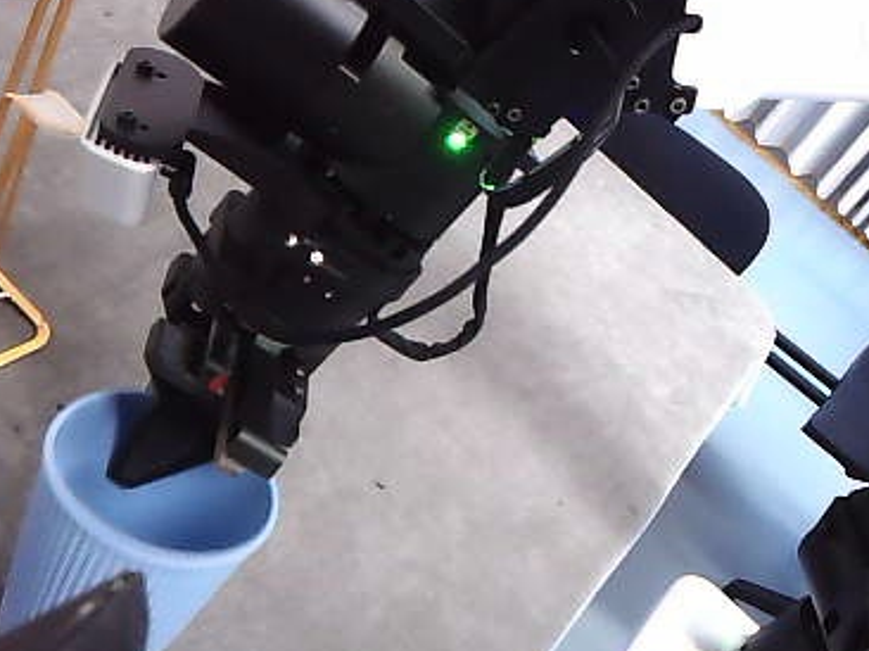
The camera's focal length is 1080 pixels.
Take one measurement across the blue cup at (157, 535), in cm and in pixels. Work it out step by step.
Physical size ≈ 7.4 cm
Edge pixels: (30, 502), (243, 558)
Apparent size = √((243 − 30)² + (558 − 502)²) = 220 px
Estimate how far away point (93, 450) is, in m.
0.39
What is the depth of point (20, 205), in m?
0.57
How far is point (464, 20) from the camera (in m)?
0.32
